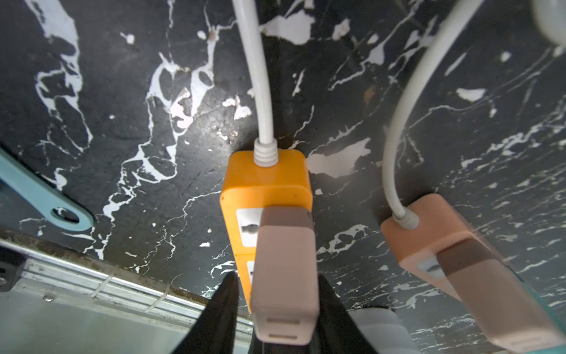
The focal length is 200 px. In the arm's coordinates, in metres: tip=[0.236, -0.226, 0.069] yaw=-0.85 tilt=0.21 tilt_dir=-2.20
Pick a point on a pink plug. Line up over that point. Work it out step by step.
Pink plug: at (285, 275)
Going straight down, the gripper lands at: (277, 285)
Gap right in the picture ≈ 0.003 m
Gap up in the picture ≈ 0.021 m
Picture right, in the arm's axes = (cos(yaw), sin(yaw)) = (cos(-0.85), sin(-0.85)) = (0.660, -0.751)
Picture up, in the arm's axes = (-sin(yaw), cos(yaw)) = (0.751, 0.660)
Move = gap right × picture right + gap up × picture up = 0.003 × (0.660, -0.751) + 0.021 × (0.751, 0.660) = (0.018, 0.012) m
Goal = tip + move = (0.236, -0.226) + (0.018, 0.012) = (0.254, -0.214) m
Length of the move = √(0.018² + 0.012²) = 0.022 m
Lined up already (within 0.02 m)? 0.022 ≥ 0.02, so no
